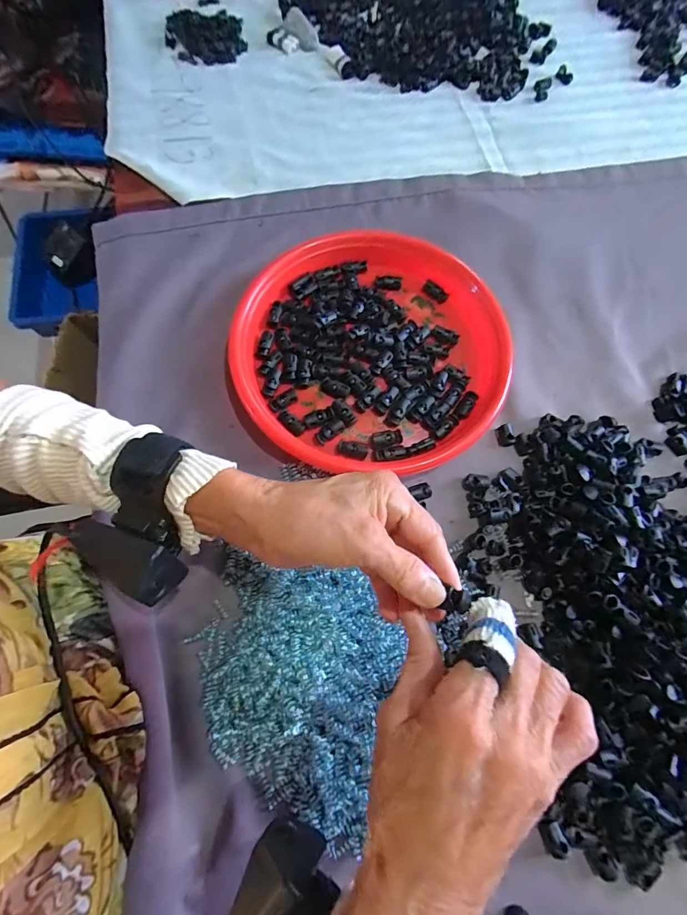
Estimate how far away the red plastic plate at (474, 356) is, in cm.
40.4
